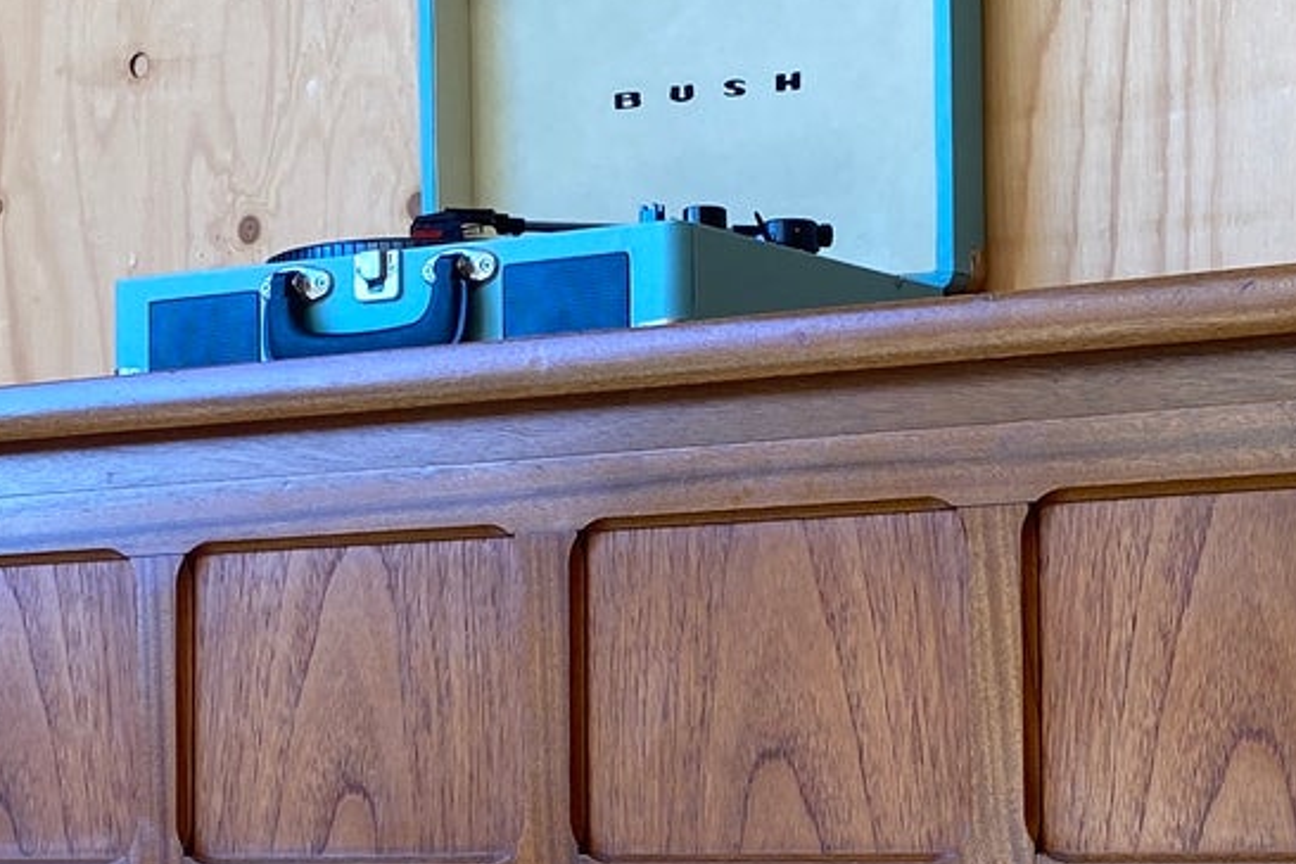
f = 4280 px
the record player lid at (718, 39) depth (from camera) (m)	2.73
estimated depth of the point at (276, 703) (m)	2.25
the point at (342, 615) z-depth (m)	2.23
